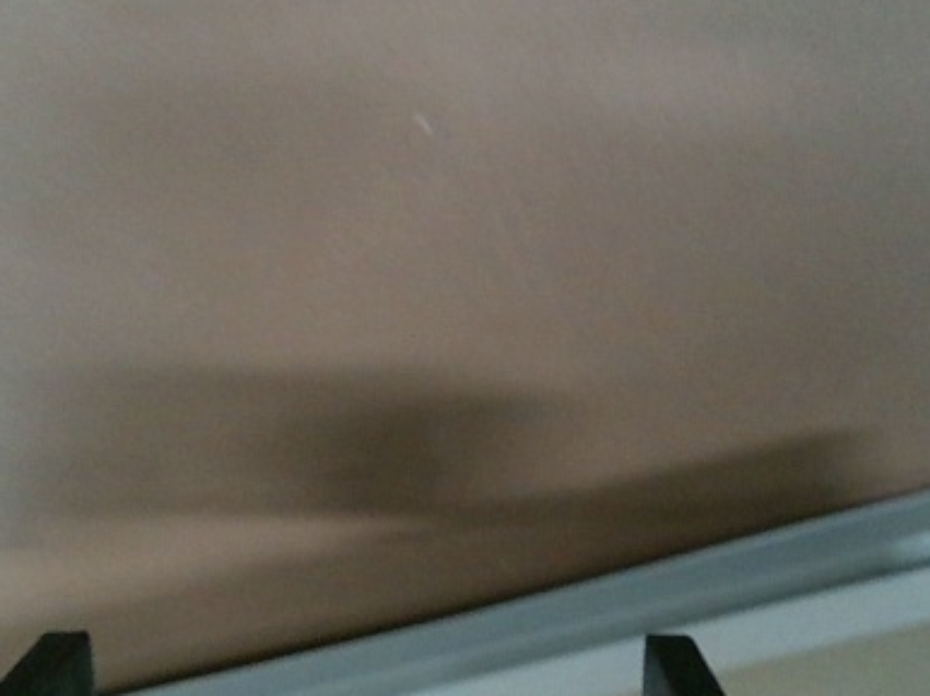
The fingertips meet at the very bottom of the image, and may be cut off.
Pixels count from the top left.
Operator: Relative to the hand, does the white drawer at [615, 600] fall on the left or right?
Robot: I'd say right.
